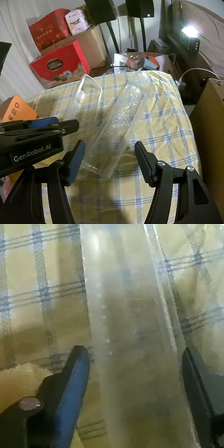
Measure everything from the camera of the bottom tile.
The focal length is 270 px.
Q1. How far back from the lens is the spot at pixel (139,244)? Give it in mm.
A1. 190 mm

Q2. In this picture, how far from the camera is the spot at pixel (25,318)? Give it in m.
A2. 0.171 m

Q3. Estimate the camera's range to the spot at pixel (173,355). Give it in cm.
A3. 17.1 cm

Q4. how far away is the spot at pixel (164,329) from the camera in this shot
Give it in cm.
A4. 17.5 cm

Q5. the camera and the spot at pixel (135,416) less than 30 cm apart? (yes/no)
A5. Yes

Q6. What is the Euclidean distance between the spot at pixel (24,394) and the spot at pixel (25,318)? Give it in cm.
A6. 7.8 cm

